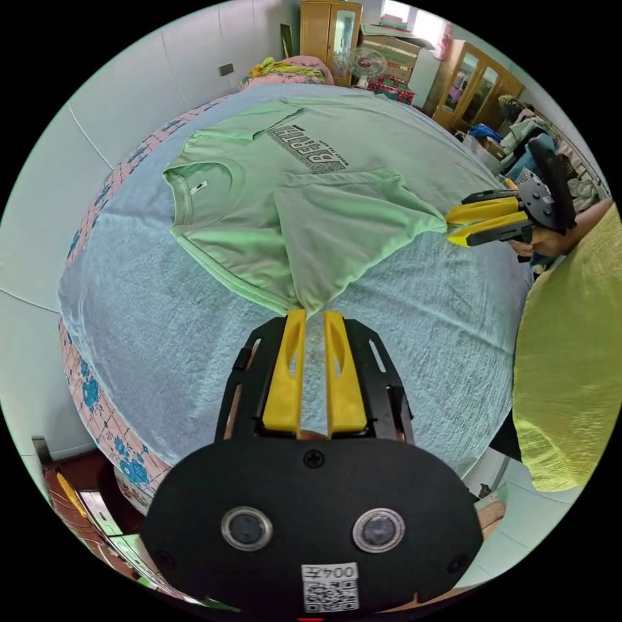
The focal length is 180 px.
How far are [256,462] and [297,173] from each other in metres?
0.361

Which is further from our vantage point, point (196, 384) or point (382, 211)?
point (382, 211)

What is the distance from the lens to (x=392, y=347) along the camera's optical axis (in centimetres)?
21.9

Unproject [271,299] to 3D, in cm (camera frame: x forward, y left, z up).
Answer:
(20.8, 4.7, 2.0)

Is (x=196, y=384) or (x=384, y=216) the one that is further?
(x=384, y=216)

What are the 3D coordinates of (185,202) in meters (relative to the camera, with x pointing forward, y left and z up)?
(0.246, 0.230, 0.207)

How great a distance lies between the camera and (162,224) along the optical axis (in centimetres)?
23.8

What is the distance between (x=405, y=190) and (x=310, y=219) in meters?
0.191

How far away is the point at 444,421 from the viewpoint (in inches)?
7.89

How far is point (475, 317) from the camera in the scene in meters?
0.230

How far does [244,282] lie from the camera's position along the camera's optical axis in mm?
206

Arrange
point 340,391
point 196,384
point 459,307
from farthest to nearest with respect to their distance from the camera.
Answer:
point 459,307
point 196,384
point 340,391

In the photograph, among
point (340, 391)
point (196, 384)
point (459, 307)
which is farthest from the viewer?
point (459, 307)

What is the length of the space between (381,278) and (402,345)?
0.094 m

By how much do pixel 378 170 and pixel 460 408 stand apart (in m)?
0.433

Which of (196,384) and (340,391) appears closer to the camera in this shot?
(340,391)

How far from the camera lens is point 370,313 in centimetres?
22.6

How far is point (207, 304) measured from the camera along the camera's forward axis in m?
0.219

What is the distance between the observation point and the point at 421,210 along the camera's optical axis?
0.242 m

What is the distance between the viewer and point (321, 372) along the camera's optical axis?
0.212 m

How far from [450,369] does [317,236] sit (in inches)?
10.47

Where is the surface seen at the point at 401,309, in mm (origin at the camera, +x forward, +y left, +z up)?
(228, -119, 10)

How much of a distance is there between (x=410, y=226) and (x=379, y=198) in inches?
2.98
